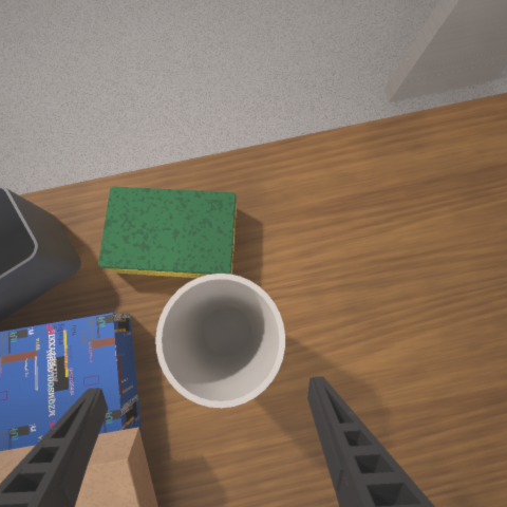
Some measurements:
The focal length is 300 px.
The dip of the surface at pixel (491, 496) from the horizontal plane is 0 deg.
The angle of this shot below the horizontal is 77 deg.
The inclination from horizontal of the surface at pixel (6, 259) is 0 deg.
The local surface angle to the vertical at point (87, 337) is 90 deg.
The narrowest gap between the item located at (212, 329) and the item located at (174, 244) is 1.8 centimeters.
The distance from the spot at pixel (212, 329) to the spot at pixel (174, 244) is 7.8 centimeters.
